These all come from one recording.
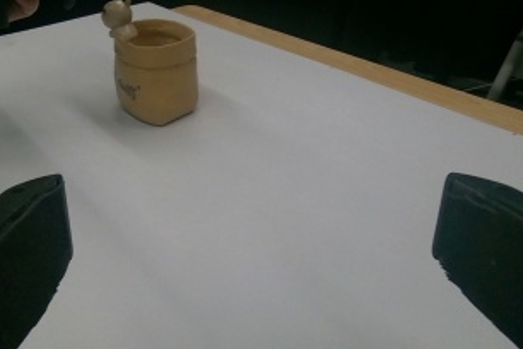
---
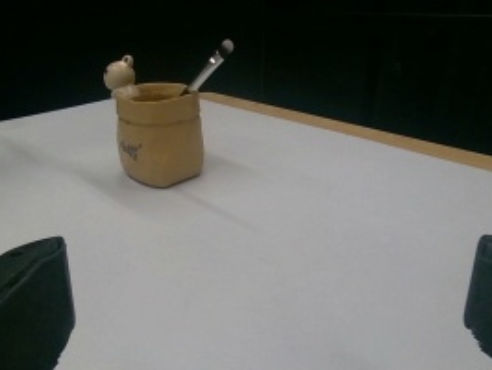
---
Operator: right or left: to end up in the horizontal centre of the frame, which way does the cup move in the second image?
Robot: Right.
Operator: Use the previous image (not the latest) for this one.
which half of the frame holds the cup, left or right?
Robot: Left.
